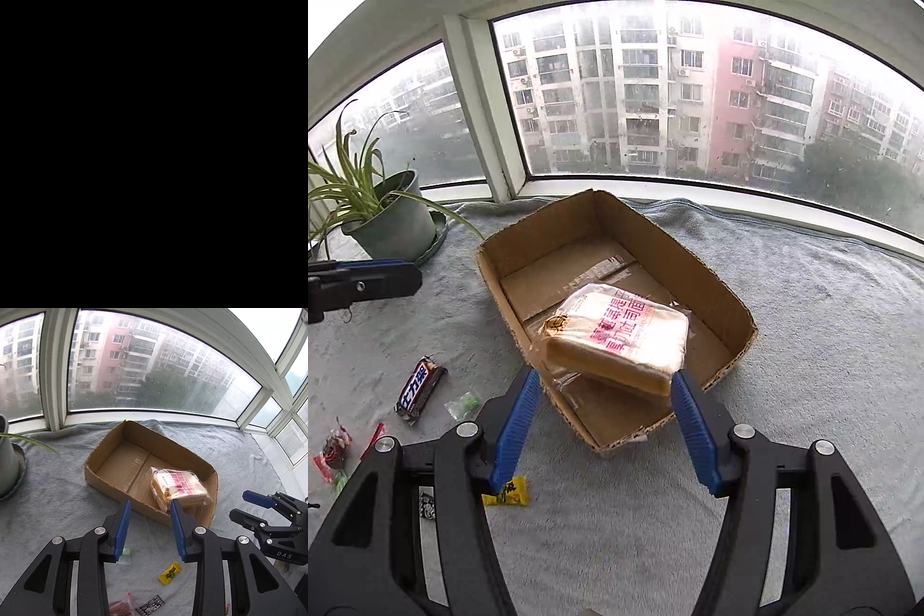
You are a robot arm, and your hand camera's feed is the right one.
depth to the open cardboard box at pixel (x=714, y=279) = 25.2 cm
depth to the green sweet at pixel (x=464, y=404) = 24.6 cm
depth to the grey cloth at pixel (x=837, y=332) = 27.6 cm
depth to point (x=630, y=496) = 20.5 cm
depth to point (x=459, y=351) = 29.0 cm
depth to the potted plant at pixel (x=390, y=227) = 30.7 cm
